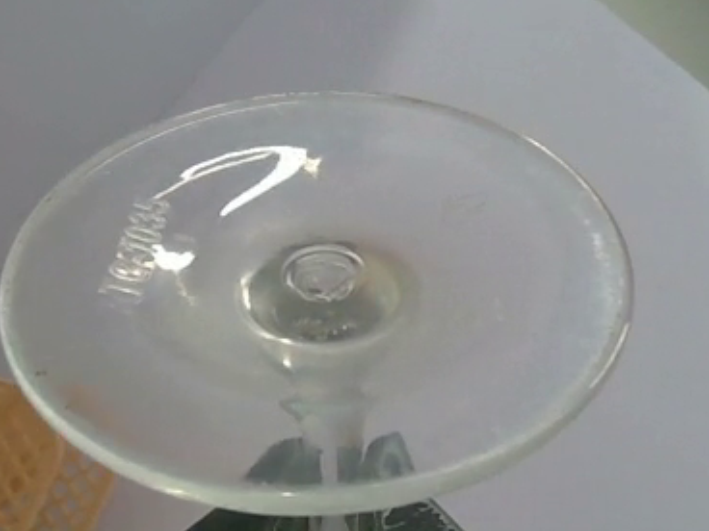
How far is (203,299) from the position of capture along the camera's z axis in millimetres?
88

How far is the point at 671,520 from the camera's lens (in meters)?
0.673

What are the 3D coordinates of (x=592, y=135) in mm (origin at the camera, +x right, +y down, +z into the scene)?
(238, -129, 749)

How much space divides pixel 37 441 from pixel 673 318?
597 millimetres

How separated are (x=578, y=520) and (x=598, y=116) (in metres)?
0.398

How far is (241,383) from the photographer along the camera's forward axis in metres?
0.080

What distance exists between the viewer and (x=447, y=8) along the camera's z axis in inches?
31.81

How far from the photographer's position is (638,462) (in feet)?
2.262

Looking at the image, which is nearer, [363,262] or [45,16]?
[363,262]

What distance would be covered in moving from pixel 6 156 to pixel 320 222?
2.477 ft

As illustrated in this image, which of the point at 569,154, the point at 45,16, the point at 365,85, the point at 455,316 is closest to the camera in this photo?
the point at 455,316

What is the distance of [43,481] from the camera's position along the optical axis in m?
0.646

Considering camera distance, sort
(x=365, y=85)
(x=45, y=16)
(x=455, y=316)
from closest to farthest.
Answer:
(x=455, y=316) < (x=45, y=16) < (x=365, y=85)

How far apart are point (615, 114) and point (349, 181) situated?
71.1 cm

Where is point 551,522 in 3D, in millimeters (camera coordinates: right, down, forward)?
(191, 248, 700)

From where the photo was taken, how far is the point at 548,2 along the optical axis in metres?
0.779

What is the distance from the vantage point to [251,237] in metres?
0.095

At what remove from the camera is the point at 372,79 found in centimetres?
81.9

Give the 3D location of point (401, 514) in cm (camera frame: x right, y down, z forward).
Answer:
(0.6, 3.4, 10.0)

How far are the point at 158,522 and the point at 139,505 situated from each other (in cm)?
3.0

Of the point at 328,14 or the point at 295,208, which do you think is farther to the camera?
the point at 328,14

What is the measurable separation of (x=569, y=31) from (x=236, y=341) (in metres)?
0.764

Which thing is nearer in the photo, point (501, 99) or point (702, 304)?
point (702, 304)
